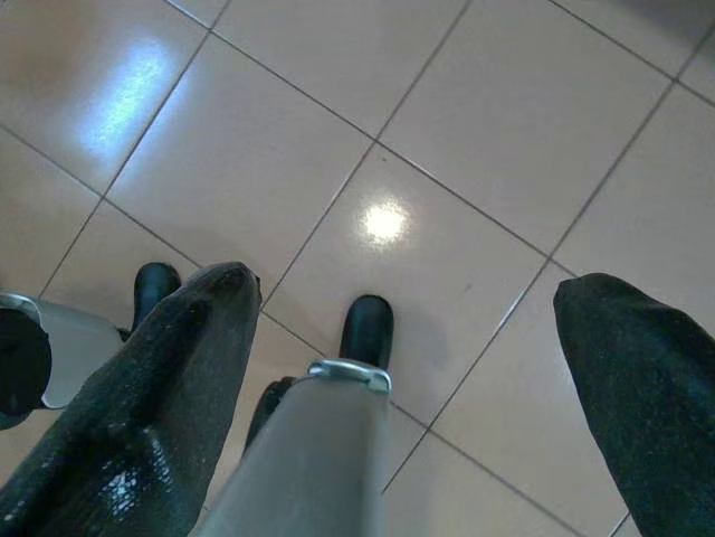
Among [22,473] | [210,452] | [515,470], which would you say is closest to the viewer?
[22,473]

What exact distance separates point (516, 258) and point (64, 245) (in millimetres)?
662

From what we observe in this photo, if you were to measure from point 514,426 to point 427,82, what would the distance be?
49.6 centimetres

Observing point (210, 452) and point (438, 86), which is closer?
point (210, 452)

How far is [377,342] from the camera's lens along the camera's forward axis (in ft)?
2.016

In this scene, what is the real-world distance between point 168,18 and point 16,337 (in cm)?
51.5

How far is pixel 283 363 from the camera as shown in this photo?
2.127ft

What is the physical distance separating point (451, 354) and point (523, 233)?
19.5 centimetres

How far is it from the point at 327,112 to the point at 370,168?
101mm

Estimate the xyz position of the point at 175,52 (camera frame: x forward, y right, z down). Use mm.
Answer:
(657, -269, -309)

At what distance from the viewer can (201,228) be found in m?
0.658

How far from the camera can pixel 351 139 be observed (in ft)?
2.108

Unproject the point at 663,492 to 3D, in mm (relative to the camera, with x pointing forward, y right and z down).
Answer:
(66, 44, 33)

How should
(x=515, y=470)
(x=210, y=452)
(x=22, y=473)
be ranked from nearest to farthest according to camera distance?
(x=22, y=473) → (x=210, y=452) → (x=515, y=470)

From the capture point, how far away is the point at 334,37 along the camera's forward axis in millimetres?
646

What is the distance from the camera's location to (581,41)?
2.041 feet

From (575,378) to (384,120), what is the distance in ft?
1.943

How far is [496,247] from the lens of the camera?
630 millimetres

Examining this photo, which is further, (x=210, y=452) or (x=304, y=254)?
(x=304, y=254)

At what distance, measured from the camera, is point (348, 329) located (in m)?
0.630

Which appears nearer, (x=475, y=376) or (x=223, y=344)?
(x=223, y=344)

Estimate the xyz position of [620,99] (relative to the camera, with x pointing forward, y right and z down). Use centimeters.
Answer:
(61.8, 35.7, -22.6)

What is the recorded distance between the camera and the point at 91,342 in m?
0.449
